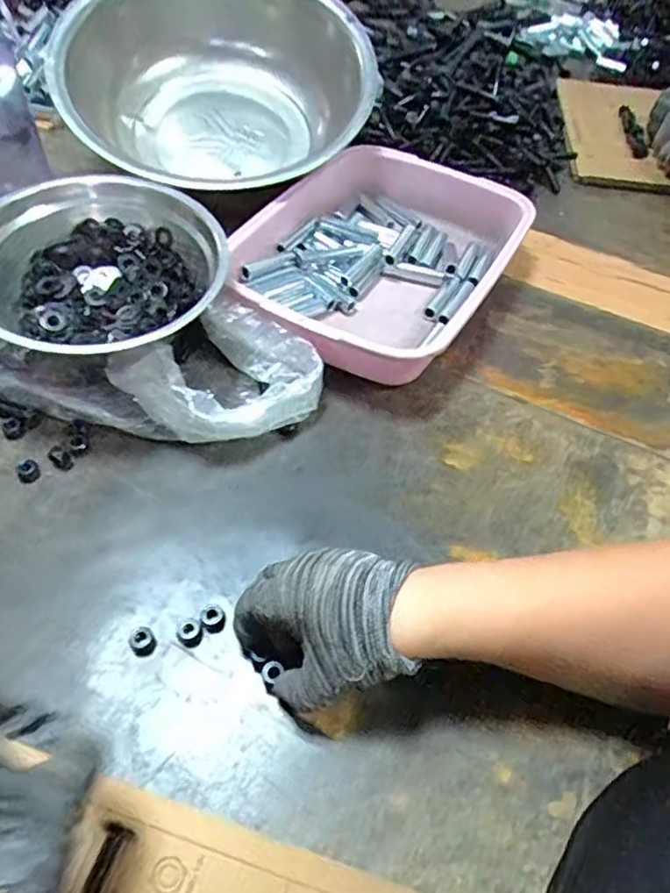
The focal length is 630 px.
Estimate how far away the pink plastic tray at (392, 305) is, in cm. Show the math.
Edge pixels: (471, 176), (330, 366)
True size ≈ 24.4 cm
Size in the image = √((471 − 330)² + (366 − 176)²) = 237 px
Depth = focal length × true size / size in the image = 630 × 24.4 / 237 = 64.9 cm
